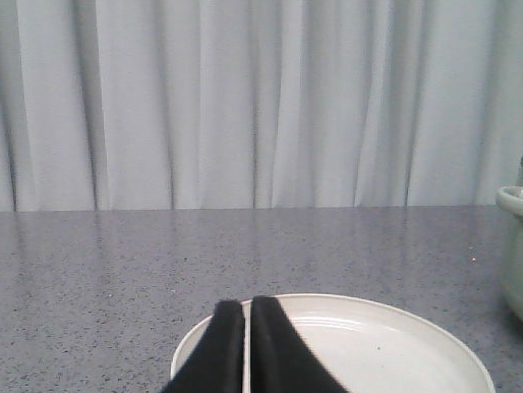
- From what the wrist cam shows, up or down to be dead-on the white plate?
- down
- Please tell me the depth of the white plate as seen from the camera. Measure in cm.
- 35.6 cm
